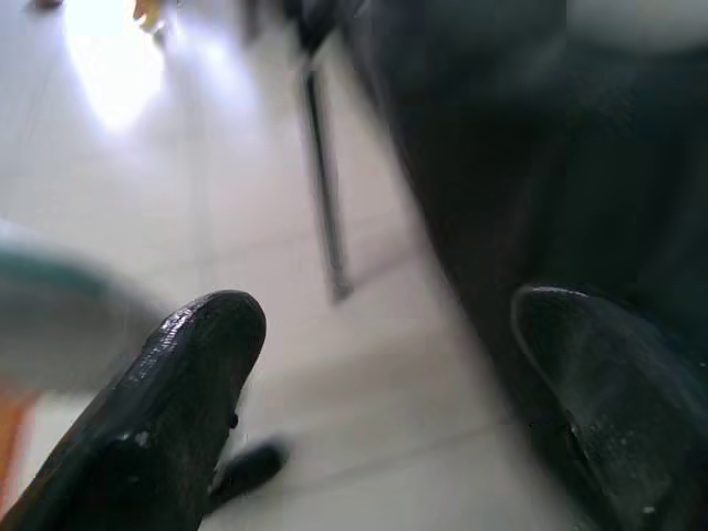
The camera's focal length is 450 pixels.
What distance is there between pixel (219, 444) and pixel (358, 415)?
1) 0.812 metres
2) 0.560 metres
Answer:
1
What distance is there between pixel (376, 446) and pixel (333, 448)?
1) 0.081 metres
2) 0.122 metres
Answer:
1
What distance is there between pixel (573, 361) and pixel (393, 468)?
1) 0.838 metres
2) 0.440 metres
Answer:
1
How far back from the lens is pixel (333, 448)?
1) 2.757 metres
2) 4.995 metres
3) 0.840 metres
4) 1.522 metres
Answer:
3
